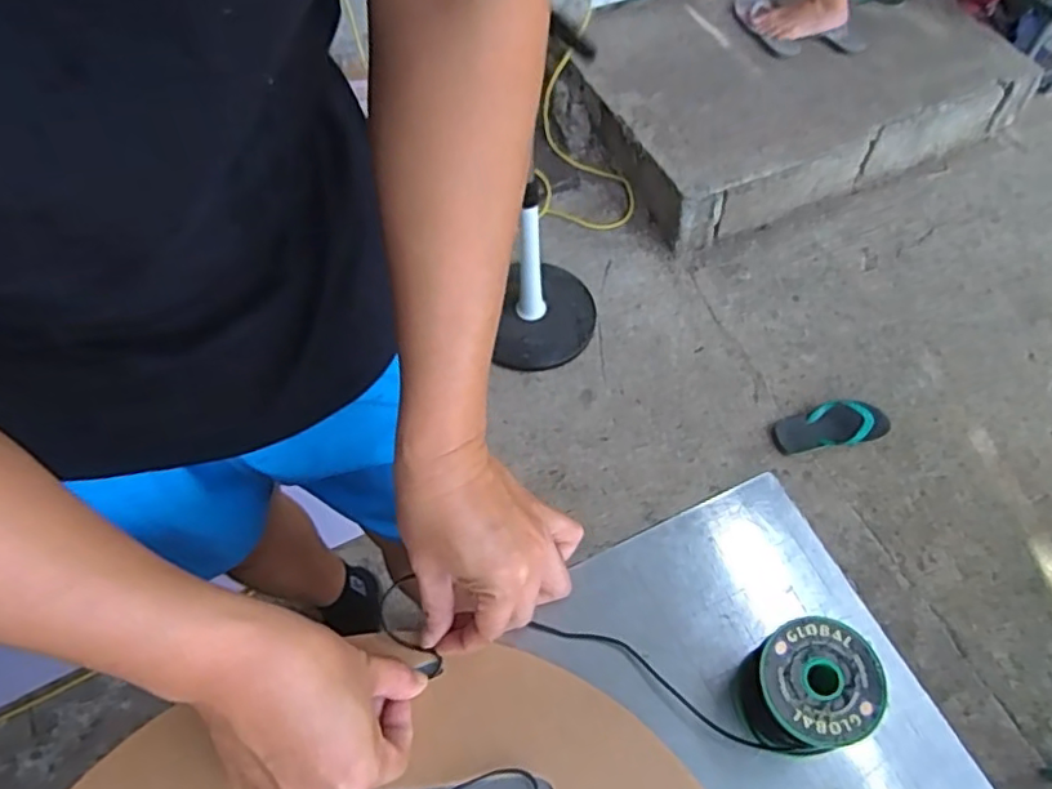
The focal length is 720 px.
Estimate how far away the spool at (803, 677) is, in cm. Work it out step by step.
Endpoints: (735, 685), (887, 685)
True span ≈ 9.1 cm
Apparent span = 887 - 735 = 152 px
Depth = focal length * true span / apparent span = 720 * 9.1 / 152 = 43.1 cm
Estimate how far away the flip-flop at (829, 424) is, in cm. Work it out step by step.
Endpoints: (769, 435), (887, 417)
True span ≈ 23.6 cm
Apparent span = sqrt((887 - 769)^2 + (435 - 417)^2) = 119 px
Depth = focal length * true span / apparent span = 720 * 23.6 / 119 = 142.8 cm
